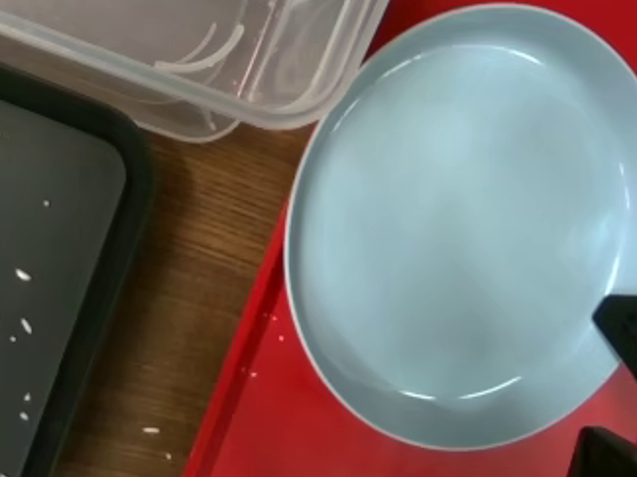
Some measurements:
> The point at (140, 476) — depth? Round it. Spell it out.
twenty-seven centimetres
> the point at (415, 267) further from lens than the point at (309, 0)
Yes or no?
yes
> How far does the camera sit from the point at (79, 185)? Round it. Spell it out.
twenty-four centimetres
> Where along the depth axis is the point at (628, 354), counting from the camera? Round it. Spell it out.
twenty-eight centimetres
> Range to the point at (77, 238)? Round it. Spell it out.
twenty-five centimetres
